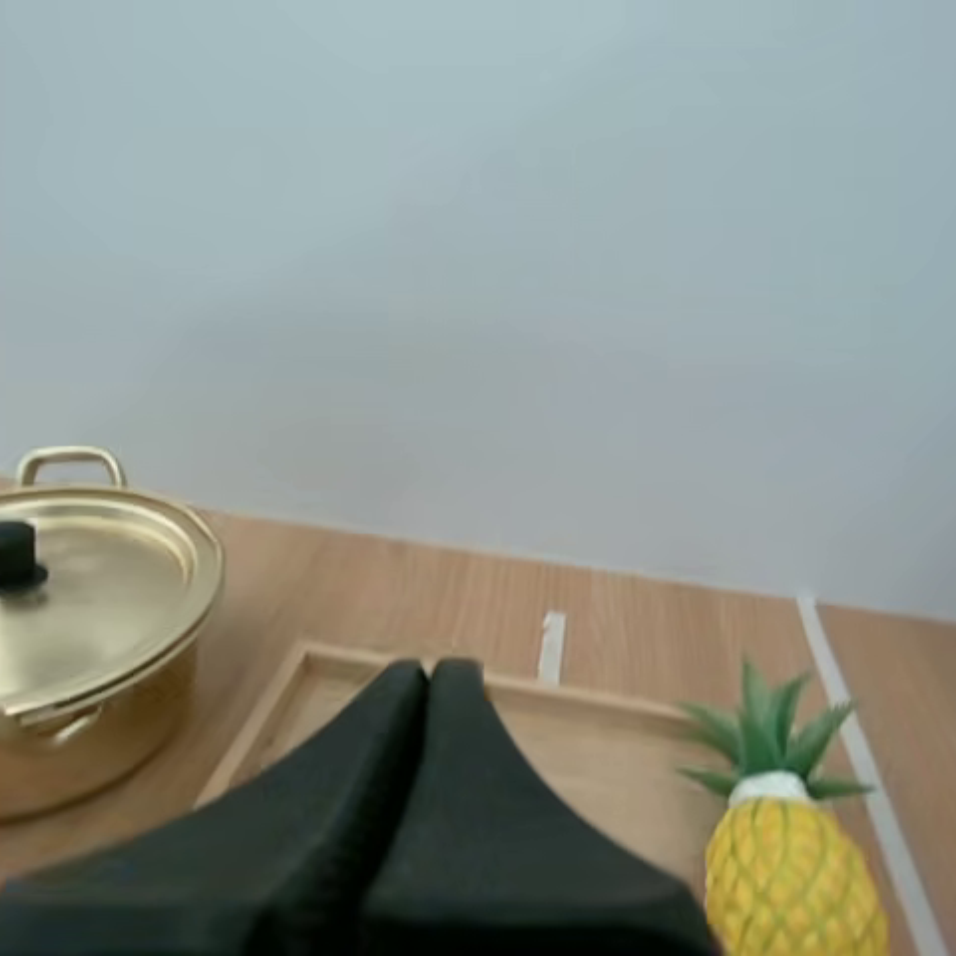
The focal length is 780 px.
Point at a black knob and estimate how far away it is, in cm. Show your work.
Location: (4, 542)
Edge pixels: (3, 523), (13, 594)
Size in the image = sqrt((13 - 3)^2 + (594 - 523)^2) = 72 px
Physical size: about 3.0 cm
Depth = focal length * physical size / size in the image = 780 * 3.0 / 72 = 32.5 cm
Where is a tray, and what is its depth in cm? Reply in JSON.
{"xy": [606, 751], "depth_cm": 37.1}
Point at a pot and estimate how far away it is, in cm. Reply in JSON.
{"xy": [44, 608], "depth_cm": 31.9}
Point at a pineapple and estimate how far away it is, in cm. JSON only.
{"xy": [787, 877], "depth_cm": 25.6}
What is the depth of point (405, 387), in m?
0.488
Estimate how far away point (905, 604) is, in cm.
51.5
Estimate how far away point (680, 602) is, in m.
0.504
